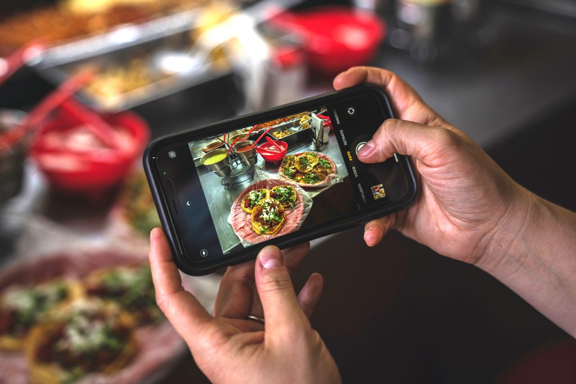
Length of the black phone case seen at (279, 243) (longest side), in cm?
14.5cm
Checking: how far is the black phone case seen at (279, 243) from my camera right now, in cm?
44.0cm
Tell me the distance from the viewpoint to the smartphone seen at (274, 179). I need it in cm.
43.4cm
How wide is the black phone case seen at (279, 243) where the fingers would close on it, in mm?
77mm
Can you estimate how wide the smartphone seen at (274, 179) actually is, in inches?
3.0in
